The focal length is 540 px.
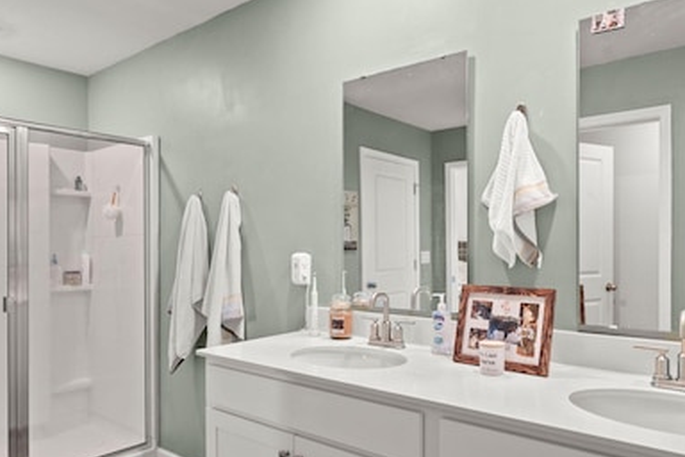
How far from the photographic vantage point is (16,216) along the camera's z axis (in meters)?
2.63

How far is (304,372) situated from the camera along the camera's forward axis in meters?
1.52

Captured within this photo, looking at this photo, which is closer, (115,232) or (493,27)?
(493,27)

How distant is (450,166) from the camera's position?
188cm

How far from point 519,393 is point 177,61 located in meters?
2.57

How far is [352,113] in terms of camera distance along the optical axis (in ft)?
7.14

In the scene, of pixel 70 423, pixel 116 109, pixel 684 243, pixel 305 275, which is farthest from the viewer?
pixel 116 109

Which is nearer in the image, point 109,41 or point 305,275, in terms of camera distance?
point 305,275

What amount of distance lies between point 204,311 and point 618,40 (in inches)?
79.1

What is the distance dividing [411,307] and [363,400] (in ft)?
2.07

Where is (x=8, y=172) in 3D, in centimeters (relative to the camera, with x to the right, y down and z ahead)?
(-161, -26, 261)

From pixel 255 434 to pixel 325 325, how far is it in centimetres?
65

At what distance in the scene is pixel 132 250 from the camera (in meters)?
3.04

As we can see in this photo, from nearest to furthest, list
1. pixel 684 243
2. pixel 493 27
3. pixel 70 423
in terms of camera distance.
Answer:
1. pixel 684 243
2. pixel 493 27
3. pixel 70 423

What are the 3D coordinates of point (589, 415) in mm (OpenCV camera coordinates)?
(527, 399, 1121)

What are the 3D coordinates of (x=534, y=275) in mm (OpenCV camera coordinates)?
(602, 151, 1676)

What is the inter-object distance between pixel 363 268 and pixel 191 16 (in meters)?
1.66

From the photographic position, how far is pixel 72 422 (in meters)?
2.79

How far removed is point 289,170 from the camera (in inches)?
95.2

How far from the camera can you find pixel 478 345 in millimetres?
1578

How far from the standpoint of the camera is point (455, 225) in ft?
6.10

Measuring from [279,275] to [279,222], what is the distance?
0.80 ft

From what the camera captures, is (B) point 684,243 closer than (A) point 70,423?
Yes
